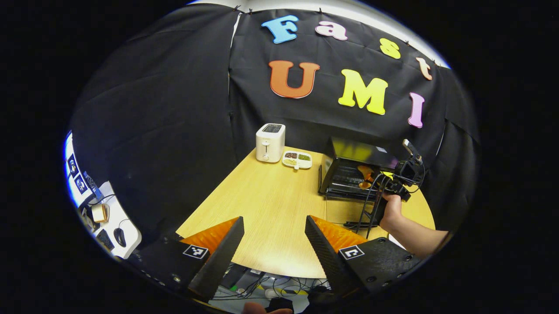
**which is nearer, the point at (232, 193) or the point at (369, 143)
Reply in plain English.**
Pretty sure it's the point at (232, 193).

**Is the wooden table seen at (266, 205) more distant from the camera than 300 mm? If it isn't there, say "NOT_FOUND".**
Yes

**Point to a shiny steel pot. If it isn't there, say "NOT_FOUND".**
NOT_FOUND

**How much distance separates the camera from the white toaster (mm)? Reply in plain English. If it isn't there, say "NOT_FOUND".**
608 mm from the camera.

